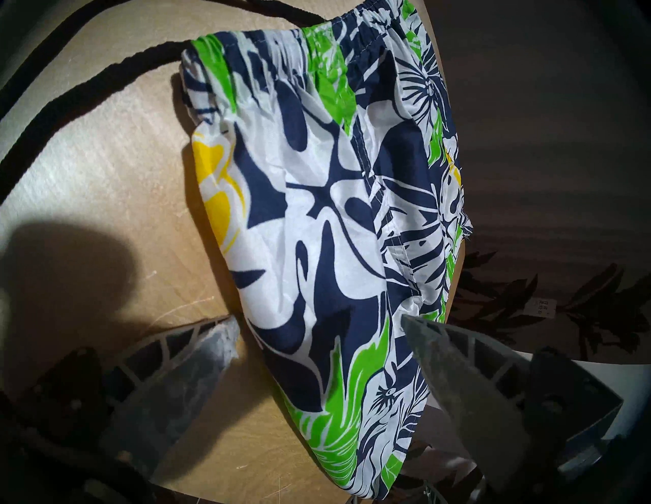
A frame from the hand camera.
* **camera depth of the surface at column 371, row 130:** 0.19 meters
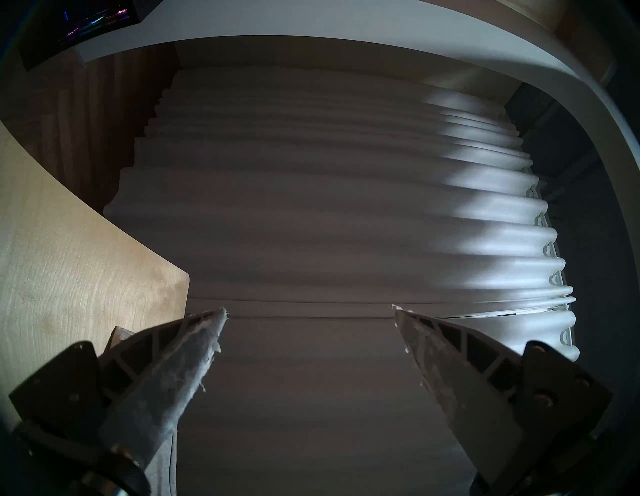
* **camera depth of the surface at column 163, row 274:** 0.48 meters
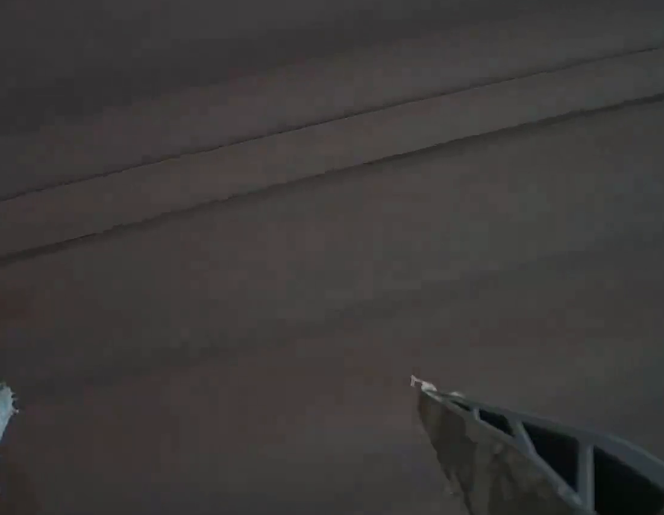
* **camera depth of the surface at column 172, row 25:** 0.70 meters
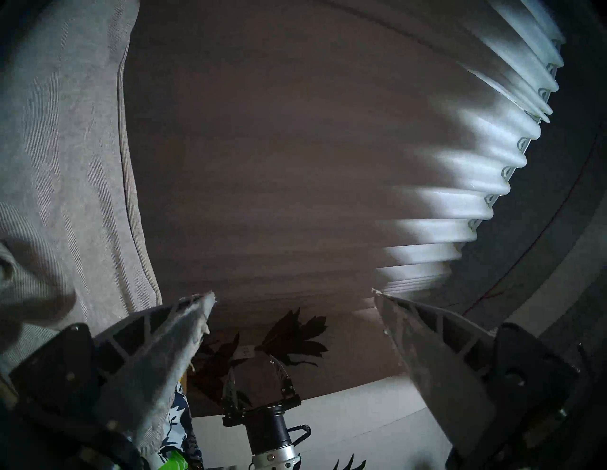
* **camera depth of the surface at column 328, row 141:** 0.89 meters
